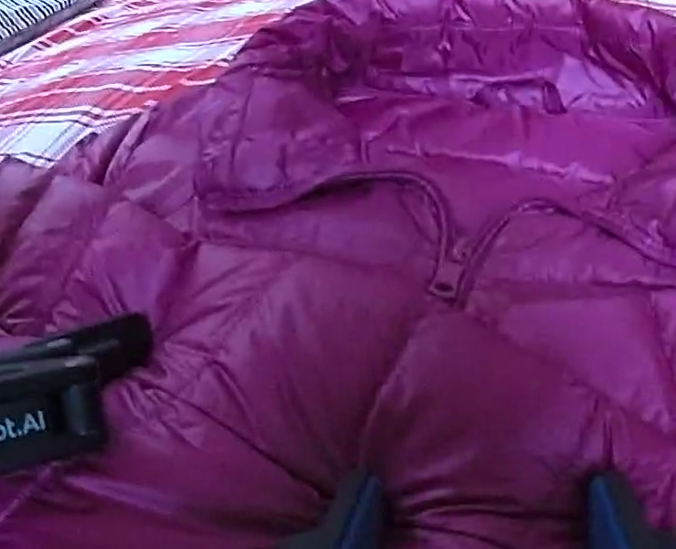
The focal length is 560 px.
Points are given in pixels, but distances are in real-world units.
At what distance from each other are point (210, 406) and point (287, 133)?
0.410 ft

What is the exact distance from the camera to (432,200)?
0.647ft

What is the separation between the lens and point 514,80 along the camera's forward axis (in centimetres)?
26.2

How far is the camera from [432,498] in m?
0.108

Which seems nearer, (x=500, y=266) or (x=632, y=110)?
(x=500, y=266)

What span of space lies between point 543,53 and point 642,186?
10.3cm

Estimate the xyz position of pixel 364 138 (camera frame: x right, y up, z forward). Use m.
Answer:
(0.010, 0.060, 0.242)

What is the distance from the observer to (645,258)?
0.165m

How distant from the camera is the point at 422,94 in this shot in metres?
0.275

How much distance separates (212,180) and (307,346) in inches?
4.01

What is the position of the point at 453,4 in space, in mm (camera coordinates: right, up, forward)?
(49, 135, 250)

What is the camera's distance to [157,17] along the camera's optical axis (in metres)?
0.657

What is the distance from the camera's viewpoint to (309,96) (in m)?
0.241

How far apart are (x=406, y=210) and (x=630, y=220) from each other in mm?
80

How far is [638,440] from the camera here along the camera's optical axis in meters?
0.105

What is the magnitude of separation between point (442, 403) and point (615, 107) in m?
0.208

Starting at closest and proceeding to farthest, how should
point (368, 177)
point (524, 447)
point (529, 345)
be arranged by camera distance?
point (524, 447), point (529, 345), point (368, 177)

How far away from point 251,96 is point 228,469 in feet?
0.546

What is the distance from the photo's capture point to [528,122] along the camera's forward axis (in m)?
0.241

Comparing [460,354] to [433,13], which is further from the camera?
[433,13]

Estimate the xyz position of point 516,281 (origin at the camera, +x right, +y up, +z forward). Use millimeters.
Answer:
(53, -2, 162)

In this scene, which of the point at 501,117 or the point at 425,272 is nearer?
the point at 425,272

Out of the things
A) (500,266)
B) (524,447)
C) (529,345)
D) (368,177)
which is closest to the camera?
(524,447)
